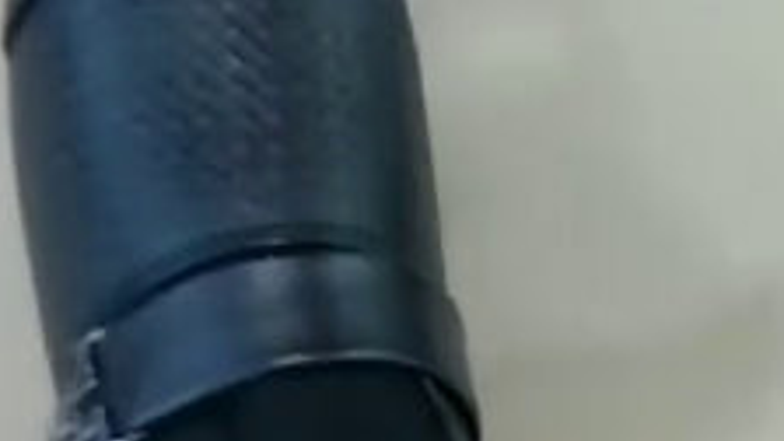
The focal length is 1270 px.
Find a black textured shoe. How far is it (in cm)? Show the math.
Location: (215, 71)
Endpoints: (42, 326), (441, 269)
Size in the image = √((441 − 42)² + (326 − 269)²) = 403 px
Real size ≈ 7.7 cm
Distance from the camera = focal length × real size / size in the image = 1270 × 7.7 / 403 = 24.3 cm
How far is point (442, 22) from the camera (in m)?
0.289
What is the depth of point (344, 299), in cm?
21.5
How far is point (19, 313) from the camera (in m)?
0.279
